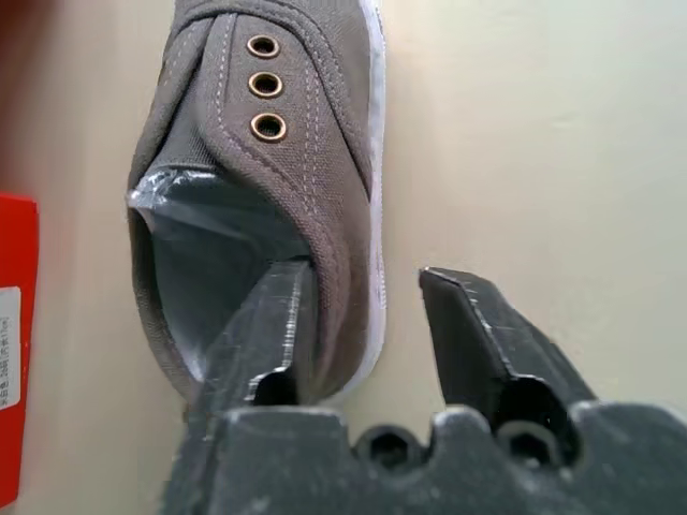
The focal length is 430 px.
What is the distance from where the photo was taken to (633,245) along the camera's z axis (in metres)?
0.14

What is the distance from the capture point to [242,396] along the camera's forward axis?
58 millimetres

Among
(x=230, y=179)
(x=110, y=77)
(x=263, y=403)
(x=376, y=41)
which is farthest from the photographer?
(x=110, y=77)

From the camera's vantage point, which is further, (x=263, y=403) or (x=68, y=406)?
(x=68, y=406)

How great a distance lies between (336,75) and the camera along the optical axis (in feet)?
0.37

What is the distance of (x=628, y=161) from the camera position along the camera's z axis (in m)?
0.14

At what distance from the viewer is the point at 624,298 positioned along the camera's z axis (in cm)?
14.3

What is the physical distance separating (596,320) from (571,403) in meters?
0.10

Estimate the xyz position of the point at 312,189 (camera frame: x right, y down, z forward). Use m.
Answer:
(-0.006, -0.016, 0.098)

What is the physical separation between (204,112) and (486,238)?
10.8 centimetres

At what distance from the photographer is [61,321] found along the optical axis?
208 millimetres

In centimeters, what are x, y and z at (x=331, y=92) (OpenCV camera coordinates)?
(-0.2, -4.3, 11.0)

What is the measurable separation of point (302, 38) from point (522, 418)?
0.342ft

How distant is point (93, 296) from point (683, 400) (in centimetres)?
24.0

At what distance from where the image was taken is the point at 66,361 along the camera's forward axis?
0.675 ft

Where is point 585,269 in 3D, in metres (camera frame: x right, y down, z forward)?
(0.087, 0.004, 0.147)

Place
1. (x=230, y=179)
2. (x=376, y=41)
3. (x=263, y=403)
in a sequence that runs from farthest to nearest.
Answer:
(x=376, y=41), (x=230, y=179), (x=263, y=403)

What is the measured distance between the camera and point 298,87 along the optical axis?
10.6cm

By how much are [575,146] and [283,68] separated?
108 mm

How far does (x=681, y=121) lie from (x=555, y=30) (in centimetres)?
5.4

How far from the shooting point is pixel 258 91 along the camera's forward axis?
0.10m

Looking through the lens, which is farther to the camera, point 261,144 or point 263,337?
point 261,144
